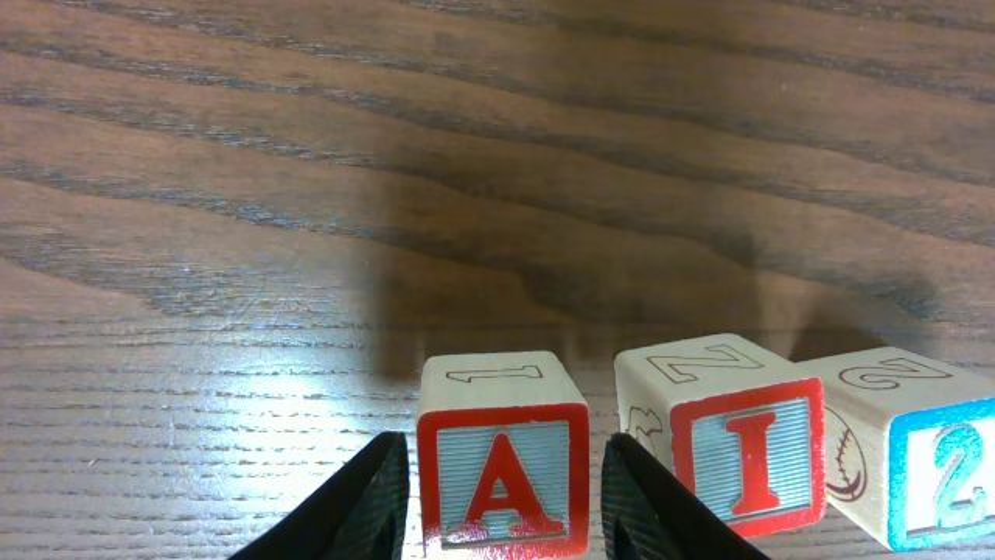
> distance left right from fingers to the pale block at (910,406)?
3.1in to the right
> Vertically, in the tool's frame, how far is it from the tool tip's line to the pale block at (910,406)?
0.4in up
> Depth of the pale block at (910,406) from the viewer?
3.7in
